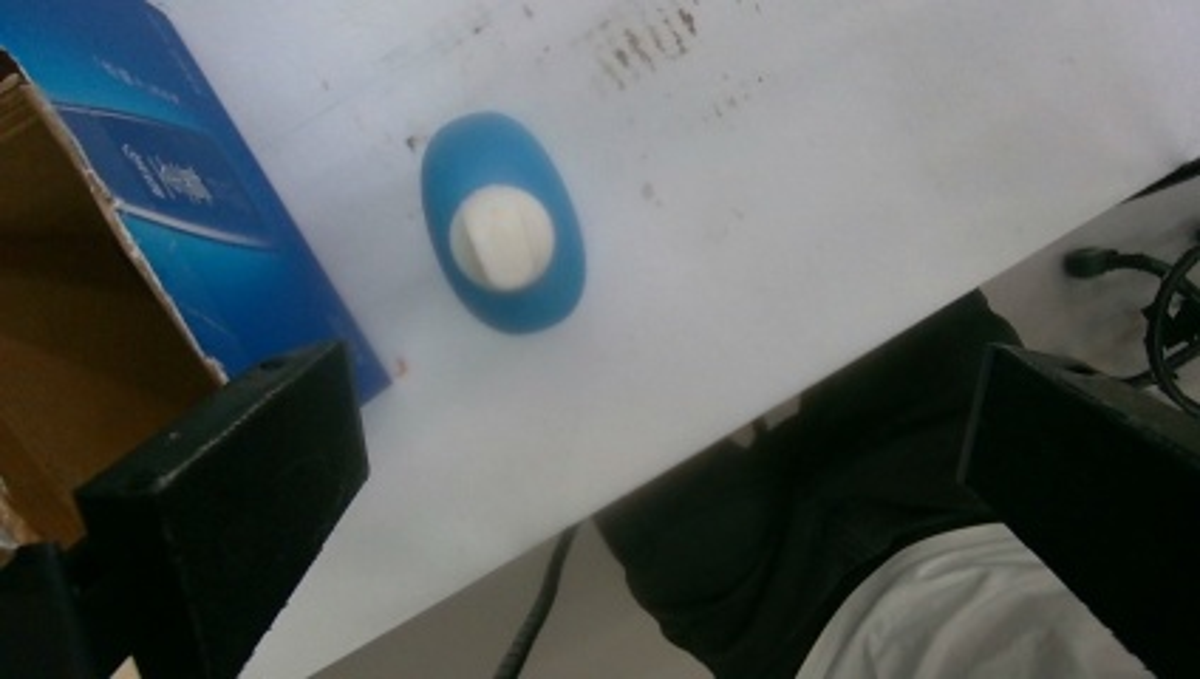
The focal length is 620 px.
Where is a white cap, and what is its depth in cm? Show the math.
Position in the image: (502, 227)
Endpoints: (451, 239), (553, 239)
Apparent size = 553 - 451 = 102 px
Real size ~ 3.2 cm
Distance from the camera = focal length * real size / apparent size = 620 * 3.2 / 102 = 19.5 cm
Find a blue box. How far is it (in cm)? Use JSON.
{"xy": [97, 49], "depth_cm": 24.9}
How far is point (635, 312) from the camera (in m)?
0.392
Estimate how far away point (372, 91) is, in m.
0.361
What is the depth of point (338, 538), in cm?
39.5
